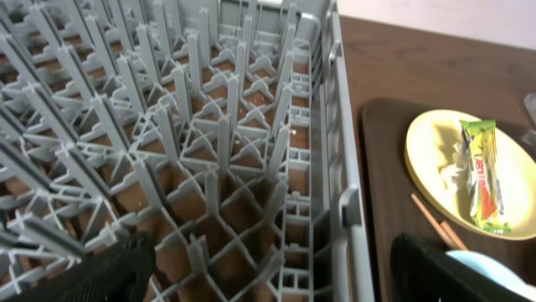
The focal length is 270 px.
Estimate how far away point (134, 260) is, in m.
0.085
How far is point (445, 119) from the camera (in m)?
0.388
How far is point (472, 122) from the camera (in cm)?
33.5
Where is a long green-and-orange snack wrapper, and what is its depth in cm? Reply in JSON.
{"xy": [479, 149], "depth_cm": 32.0}
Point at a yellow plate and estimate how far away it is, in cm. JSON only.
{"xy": [434, 132], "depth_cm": 37.7}
